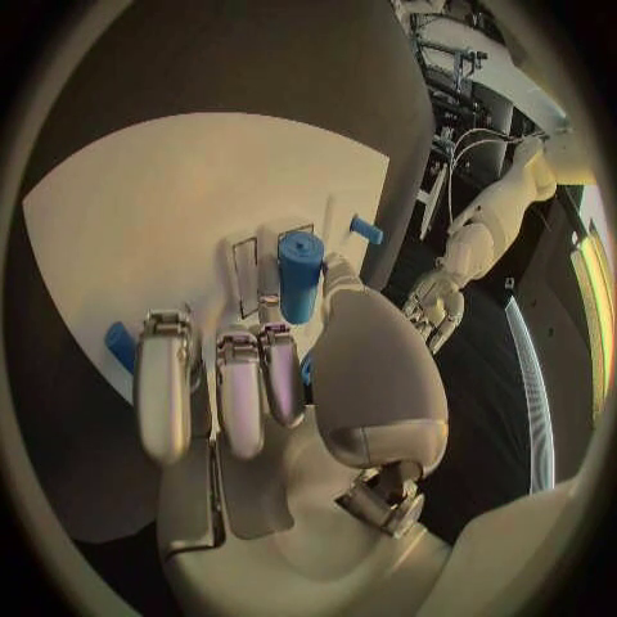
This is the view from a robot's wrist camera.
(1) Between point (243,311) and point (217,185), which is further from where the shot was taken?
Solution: Between point (217,185) and point (243,311), the one lying at greater depth is point (243,311).
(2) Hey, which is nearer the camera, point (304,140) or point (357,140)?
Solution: Between point (304,140) and point (357,140), the one that comes first in depth is point (304,140).
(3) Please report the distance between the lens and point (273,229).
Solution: Point (273,229) lies at roughly 13.7 cm from the camera.
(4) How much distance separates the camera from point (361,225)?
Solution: Looking through the camera, point (361,225) is about 20.8 cm away.
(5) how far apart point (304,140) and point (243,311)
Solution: The distance from point (304,140) to point (243,311) is 12.4 cm.
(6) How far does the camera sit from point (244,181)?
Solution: As far as I can tell, point (244,181) is 10.1 cm from the camera.
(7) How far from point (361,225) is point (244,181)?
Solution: The segment joining point (244,181) and point (361,225) has a length of 15.7 cm.
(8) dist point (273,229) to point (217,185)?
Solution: The distance of point (273,229) from point (217,185) is about 5.6 cm.
